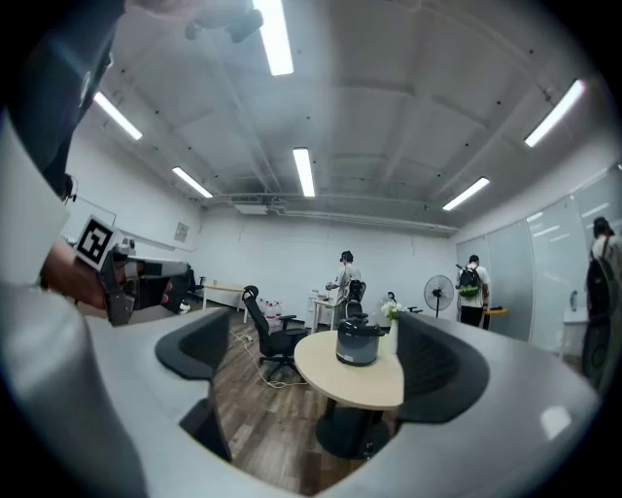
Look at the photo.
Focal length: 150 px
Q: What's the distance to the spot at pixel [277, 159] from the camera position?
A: Close to 119.3 in.
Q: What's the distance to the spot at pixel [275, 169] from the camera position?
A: Close to 132.3 in.
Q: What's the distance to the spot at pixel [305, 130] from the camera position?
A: Close to 91.6 in.
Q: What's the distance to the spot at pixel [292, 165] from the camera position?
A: Close to 127.4 in.
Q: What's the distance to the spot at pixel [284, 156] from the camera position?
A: Close to 115.7 in.
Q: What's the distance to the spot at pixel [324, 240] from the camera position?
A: Close to 157.9 in.
